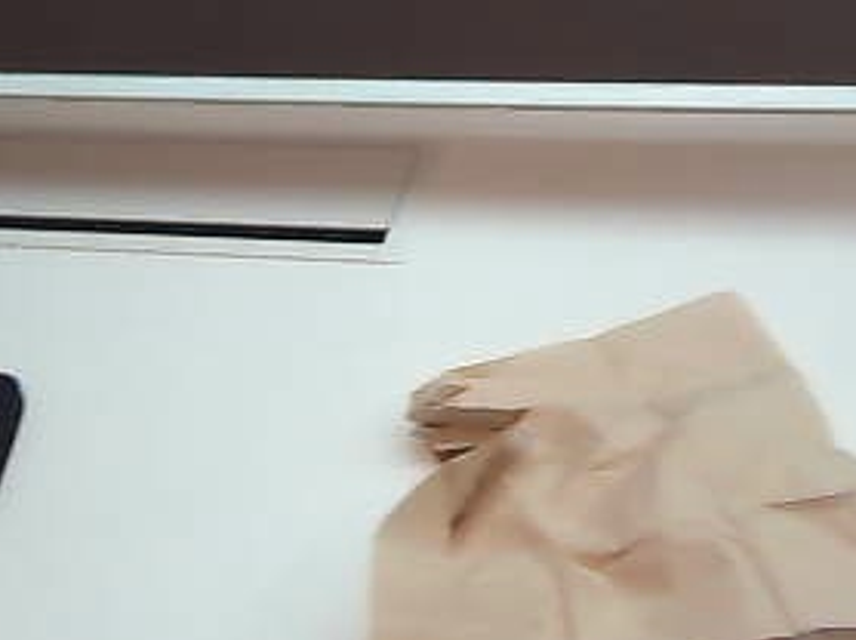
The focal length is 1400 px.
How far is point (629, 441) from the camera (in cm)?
53.1
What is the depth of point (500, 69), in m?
0.758
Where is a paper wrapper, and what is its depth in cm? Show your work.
Position in the image: (642, 509)
Edge pixels: (378, 542), (847, 455)
Span in pixels = sqrt((847 - 378)^2 + (542 - 455)^2) = 477 px
Actual span ≈ 17.6 cm
Depth = focal length * actual span / span in pixels = 1400 * 17.6 / 477 = 51.7 cm
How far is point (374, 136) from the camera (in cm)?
77.9
